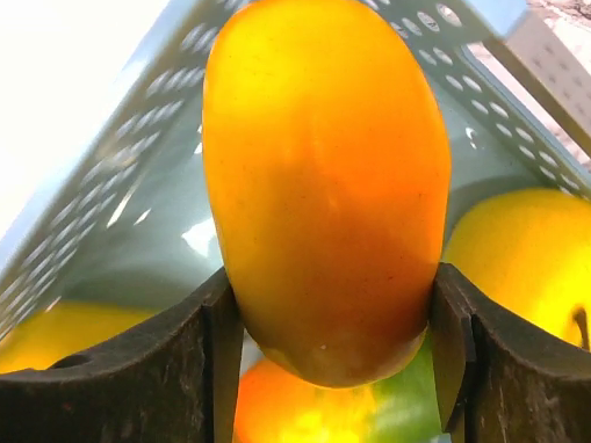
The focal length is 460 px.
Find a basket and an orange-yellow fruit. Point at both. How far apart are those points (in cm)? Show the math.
Basket: pixel (124, 212), depth ≈ 19.5 cm
Orange-yellow fruit: pixel (329, 160), depth ≈ 9.1 cm
Gap in the image plane ≈ 9.6 cm
Depth gap = 19.5 - 9.1 = 10.4 cm
Distance = sqrt(gap in the image plane^2 + depth gap^2) = sqrt(9.6^2 + 10.4^2) = 14.2 cm
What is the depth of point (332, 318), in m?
0.104
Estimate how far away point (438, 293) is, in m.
0.114
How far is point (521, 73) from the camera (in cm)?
12.4
